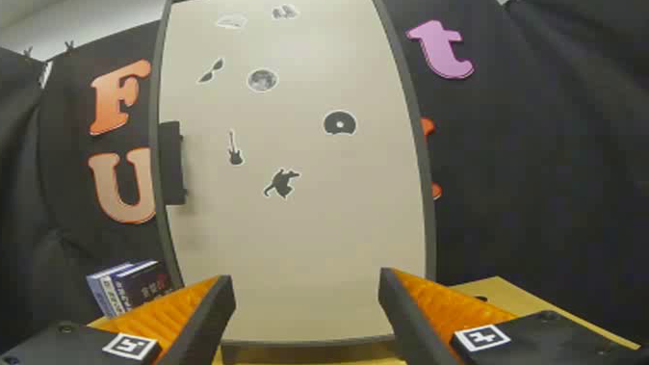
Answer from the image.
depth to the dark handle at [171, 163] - 43.5 cm
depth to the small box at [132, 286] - 54.4 cm
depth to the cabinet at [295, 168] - 44.8 cm
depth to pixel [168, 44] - 45.1 cm
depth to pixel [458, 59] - 90.2 cm
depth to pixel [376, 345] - 62.6 cm
